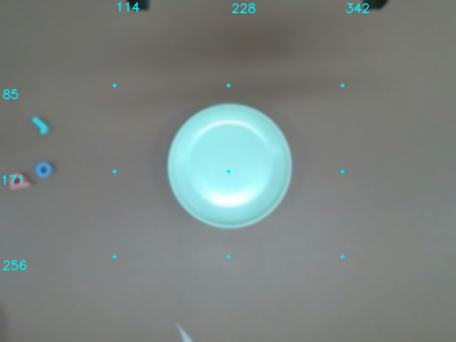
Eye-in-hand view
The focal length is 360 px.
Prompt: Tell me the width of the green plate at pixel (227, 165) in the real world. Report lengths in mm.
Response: 197 millimetres

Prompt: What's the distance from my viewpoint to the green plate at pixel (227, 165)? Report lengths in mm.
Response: 596 millimetres

